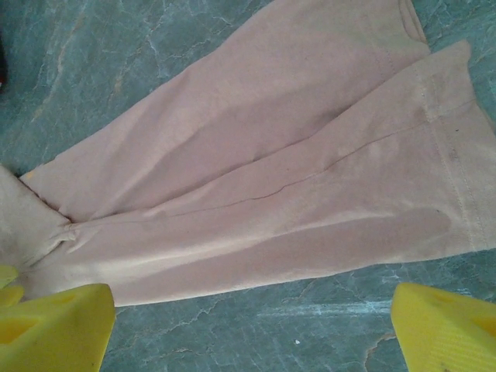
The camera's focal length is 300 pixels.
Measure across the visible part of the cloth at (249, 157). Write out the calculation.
Physical size ≈ 20.5 cm
Endpoints: (230, 37), (270, 283)
Size in pixels = √((270 − 230)² + (283 − 37)²) = 249 px
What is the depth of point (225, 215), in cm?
25.2
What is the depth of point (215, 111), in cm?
26.5
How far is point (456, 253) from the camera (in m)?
0.19
